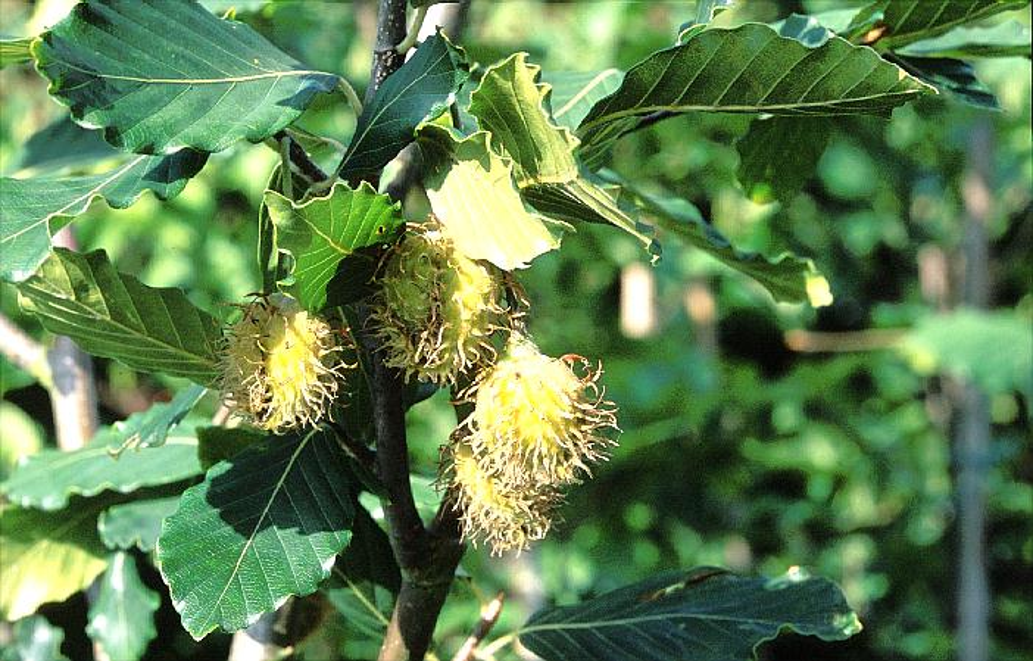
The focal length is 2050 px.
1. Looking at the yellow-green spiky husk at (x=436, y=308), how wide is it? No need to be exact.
About 3 centimeters.
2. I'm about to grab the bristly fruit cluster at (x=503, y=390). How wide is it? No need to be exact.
About 3 centimeters.
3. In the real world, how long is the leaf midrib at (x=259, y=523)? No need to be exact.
About 4 centimeters.
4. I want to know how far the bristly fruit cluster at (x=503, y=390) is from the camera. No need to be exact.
About 35 centimeters.
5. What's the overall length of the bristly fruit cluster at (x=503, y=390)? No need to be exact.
About 6 centimeters.
